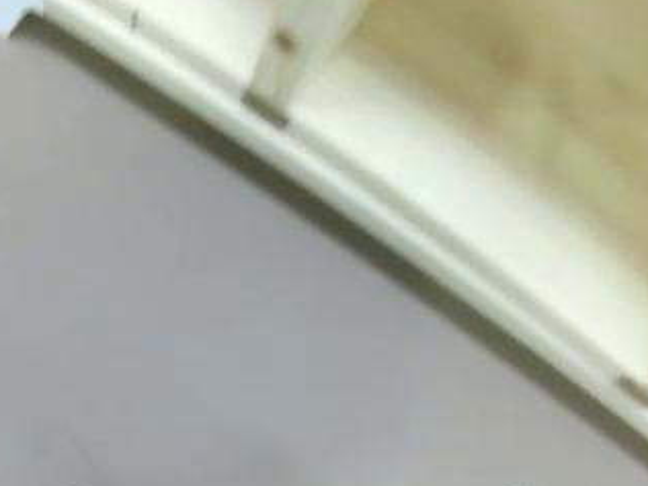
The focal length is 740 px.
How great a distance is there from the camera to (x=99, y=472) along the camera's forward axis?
0.919 ft

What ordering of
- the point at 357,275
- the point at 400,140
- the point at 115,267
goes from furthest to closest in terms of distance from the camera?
the point at 357,275
the point at 115,267
the point at 400,140

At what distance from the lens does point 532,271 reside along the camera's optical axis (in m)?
0.28

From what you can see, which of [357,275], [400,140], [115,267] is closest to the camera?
[400,140]

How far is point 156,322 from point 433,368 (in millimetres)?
125

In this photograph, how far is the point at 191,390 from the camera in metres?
0.30

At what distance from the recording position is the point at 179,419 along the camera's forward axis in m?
0.29

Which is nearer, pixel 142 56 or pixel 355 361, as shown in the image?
pixel 142 56

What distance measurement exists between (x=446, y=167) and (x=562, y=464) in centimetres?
15.8

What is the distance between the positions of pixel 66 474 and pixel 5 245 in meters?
0.10

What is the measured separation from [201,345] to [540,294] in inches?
5.53

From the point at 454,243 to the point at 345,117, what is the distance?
0.06 metres

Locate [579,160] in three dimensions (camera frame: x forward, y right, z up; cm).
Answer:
(30.2, 10.8, 3.6)

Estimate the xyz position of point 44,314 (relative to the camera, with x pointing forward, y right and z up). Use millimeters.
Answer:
(294, -117, -29)

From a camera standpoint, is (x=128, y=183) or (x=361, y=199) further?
(x=128, y=183)

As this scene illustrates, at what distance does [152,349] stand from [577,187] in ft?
0.62

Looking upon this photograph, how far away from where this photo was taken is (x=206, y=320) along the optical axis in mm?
311

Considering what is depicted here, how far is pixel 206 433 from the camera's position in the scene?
0.972 ft

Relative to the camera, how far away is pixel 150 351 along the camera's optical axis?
0.986ft

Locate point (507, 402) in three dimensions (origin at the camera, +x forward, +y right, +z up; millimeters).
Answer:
(334, 86, -73)

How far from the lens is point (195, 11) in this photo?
0.28m

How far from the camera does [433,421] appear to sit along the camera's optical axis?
0.32 meters
